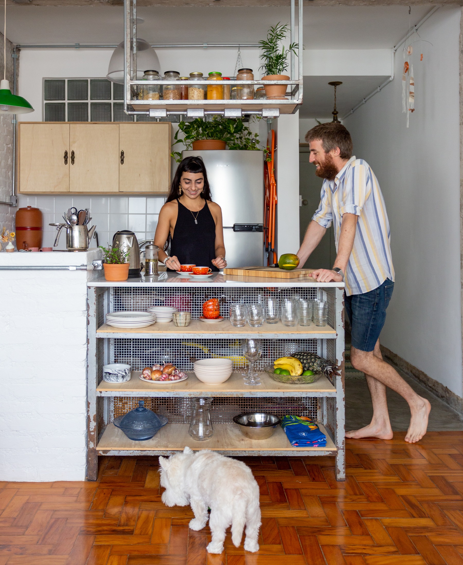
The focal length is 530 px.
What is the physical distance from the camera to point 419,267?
4.56 metres

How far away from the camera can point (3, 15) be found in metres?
4.33

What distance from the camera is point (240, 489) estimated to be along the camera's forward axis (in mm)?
1960

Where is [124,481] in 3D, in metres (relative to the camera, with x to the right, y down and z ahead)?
(-0.53, 0.99, 2.62)

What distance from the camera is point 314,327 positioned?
270cm

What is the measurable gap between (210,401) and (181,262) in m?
1.36

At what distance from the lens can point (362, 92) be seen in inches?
236

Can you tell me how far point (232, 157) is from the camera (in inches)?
181

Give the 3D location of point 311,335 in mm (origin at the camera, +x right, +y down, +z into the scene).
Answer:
(404, 266, 2654)

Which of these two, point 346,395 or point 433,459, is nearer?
point 433,459

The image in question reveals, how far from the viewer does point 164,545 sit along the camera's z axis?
81.5 inches

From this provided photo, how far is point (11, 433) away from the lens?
263cm

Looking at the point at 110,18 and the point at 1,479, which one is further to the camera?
the point at 110,18

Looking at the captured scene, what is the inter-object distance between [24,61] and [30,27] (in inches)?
21.4

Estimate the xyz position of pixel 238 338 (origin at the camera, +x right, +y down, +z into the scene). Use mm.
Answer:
(40, 309, 2906)

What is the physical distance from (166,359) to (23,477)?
3.04ft

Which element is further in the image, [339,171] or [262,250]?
[262,250]

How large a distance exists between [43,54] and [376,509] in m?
4.83

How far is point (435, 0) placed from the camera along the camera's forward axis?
3.64 m

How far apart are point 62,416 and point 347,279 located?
1707mm

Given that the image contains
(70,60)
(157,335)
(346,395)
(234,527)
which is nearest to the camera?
(234,527)

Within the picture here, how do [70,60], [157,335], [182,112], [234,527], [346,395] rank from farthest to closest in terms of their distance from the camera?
[70,60]
[346,395]
[182,112]
[157,335]
[234,527]

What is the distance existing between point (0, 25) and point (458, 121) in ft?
12.7
